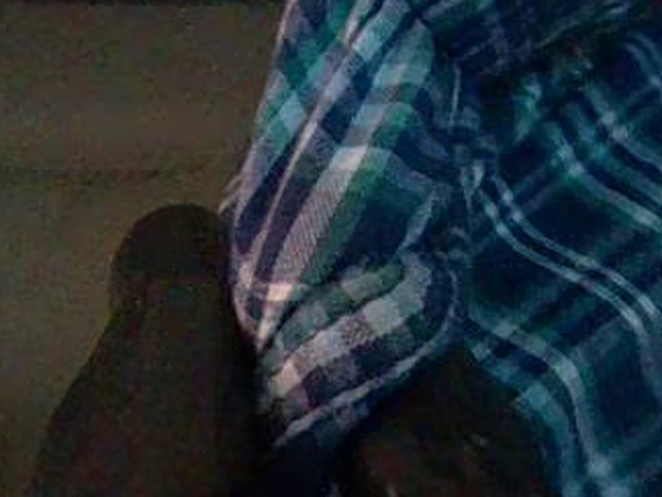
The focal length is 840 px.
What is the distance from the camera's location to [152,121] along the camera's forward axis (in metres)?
0.637

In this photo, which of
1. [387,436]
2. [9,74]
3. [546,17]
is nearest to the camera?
[387,436]

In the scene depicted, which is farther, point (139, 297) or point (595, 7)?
point (595, 7)

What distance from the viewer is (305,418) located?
0.064 m

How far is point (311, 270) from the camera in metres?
0.067

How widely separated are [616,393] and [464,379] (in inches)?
1.73

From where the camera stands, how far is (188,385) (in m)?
0.060

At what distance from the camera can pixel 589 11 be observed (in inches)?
3.81

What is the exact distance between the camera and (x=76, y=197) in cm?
56.6

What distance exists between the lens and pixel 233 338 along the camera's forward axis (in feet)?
0.219

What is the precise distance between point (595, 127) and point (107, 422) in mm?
76

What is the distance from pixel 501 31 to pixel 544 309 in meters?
0.035

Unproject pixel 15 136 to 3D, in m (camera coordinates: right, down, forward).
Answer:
(-0.249, -0.089, 0.622)

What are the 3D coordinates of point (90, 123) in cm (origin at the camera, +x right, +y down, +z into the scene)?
(-19.0, -9.9, 63.2)

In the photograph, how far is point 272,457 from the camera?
6.5cm

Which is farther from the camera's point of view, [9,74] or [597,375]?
[9,74]

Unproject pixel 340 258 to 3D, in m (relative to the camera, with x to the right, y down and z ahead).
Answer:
(0.001, 0.001, 0.067)

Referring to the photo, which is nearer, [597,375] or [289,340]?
[289,340]

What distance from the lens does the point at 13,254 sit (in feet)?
1.686

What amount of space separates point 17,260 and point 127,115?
0.577 feet

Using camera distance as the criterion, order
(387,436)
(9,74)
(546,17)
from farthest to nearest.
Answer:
(9,74) → (546,17) → (387,436)

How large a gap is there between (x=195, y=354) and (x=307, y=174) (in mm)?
18
